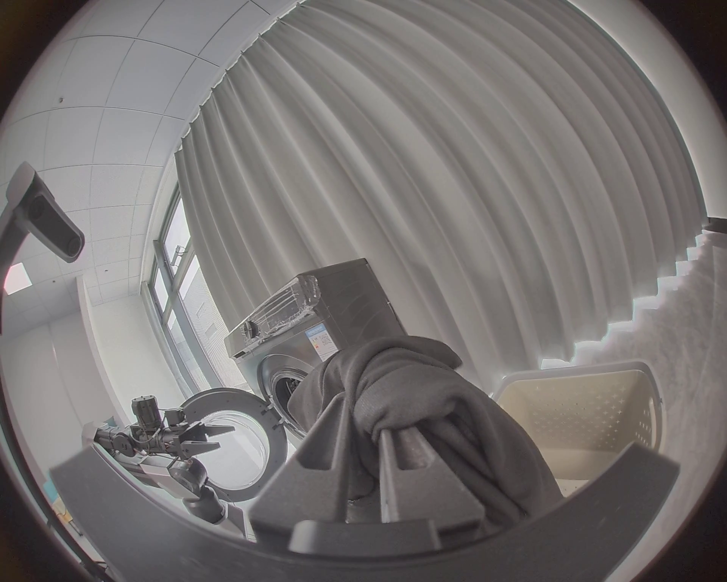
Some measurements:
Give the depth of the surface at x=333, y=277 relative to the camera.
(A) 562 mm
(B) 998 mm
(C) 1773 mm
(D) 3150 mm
A
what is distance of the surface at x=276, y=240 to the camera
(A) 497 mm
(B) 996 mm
B
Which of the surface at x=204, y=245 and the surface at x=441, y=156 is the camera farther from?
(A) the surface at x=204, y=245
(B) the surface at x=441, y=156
A
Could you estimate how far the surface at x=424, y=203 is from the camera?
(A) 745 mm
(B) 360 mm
A
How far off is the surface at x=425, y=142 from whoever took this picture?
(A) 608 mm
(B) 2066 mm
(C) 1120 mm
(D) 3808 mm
A
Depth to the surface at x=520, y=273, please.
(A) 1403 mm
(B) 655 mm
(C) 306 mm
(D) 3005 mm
B
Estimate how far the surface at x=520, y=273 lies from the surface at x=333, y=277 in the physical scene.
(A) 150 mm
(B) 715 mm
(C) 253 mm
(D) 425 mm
B
